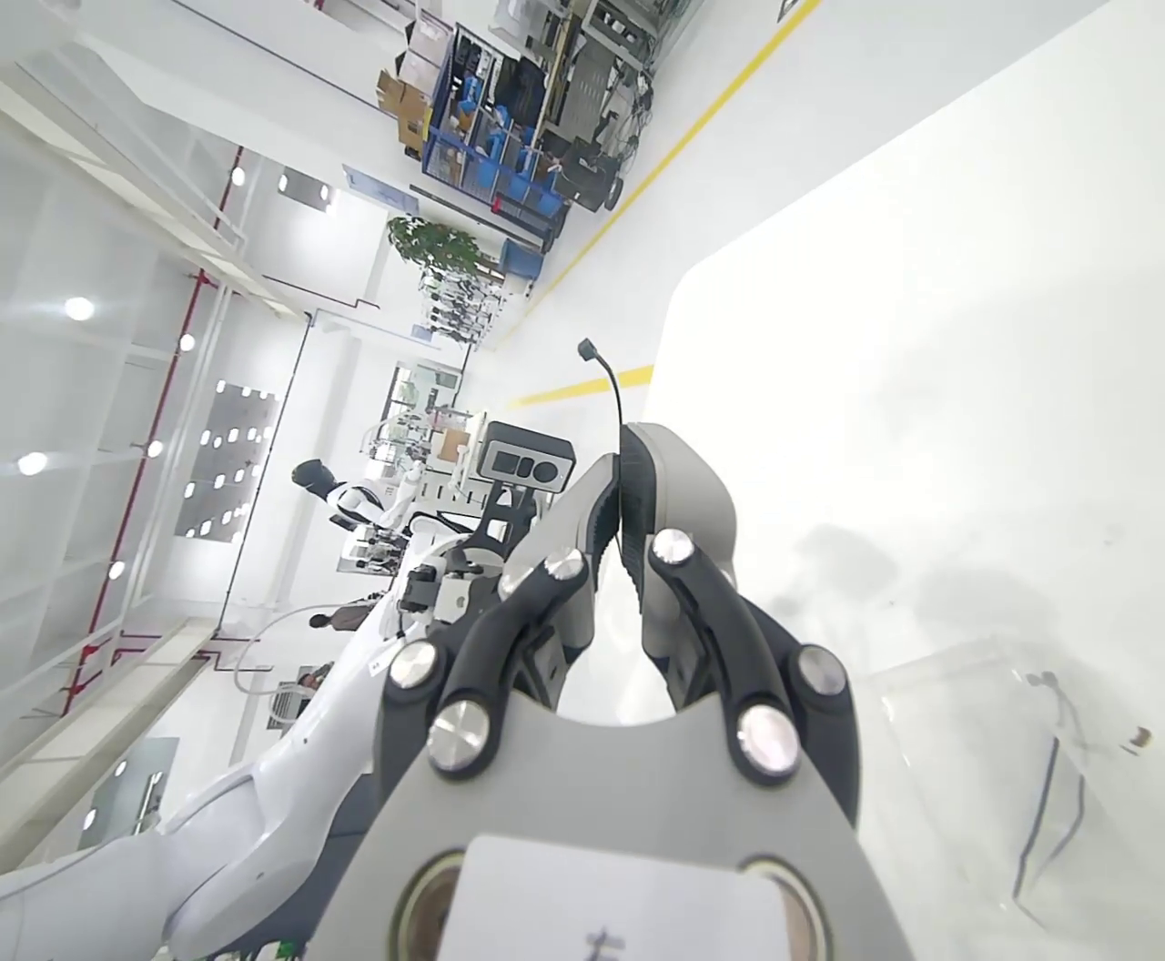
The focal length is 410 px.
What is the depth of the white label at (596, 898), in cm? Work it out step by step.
True size ≈ 3.6 cm
Opposite edges: (454, 898), (780, 898)
Size in pixels = 780 - 454 = 326 px
Depth = focal length · true size / size in pixels = 410 · 3.6 / 326 = 4.5 cm
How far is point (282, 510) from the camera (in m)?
5.789
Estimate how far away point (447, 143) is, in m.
4.152
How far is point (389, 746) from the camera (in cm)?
6.1
